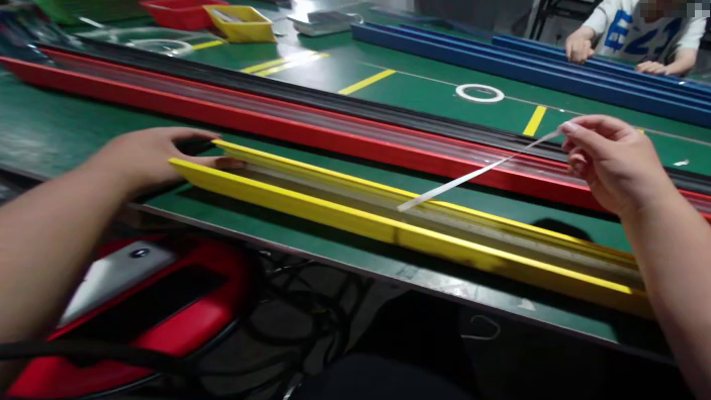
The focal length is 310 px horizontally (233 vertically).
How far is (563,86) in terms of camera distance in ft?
2.116

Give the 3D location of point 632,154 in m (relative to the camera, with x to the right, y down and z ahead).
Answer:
(0.234, -0.057, 0.212)

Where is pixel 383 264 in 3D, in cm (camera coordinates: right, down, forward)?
(3.0, 9.6, 36.5)

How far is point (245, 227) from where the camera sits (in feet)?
1.457

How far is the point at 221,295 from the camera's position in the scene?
22.56 inches

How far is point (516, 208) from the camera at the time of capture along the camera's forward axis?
38.6 cm

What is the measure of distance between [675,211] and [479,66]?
2.441 feet

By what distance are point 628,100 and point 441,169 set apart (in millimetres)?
574

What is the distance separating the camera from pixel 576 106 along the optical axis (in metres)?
0.661

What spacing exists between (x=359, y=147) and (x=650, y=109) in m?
0.682

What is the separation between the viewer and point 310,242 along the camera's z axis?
0.407 meters

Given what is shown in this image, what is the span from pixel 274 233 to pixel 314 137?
19.3 centimetres

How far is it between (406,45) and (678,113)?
71.8cm

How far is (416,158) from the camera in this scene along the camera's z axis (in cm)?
44.6

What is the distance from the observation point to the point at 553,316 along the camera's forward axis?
0.868 feet

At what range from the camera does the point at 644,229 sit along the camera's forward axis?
19.9 centimetres

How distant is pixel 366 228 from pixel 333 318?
816 mm

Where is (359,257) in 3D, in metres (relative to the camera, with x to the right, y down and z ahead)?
(0.005, 0.086, 0.380)
